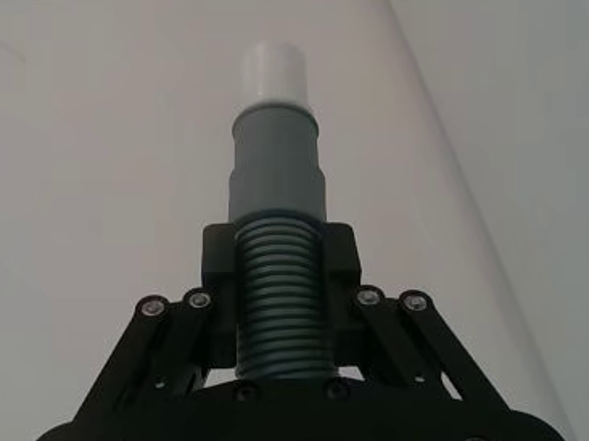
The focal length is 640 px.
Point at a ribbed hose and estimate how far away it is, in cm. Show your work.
Position in the image: (284, 333)
Endpoints: (242, 297), (321, 297)
Apparent size = 321 − 242 = 79 px
Physical size ≈ 1.8 cm
Depth = focal length × physical size ÷ apparent size = 640 × 1.8 ÷ 79 = 14.6 cm
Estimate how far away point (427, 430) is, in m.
0.098
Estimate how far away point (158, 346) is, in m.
0.136
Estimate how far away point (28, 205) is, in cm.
48.2
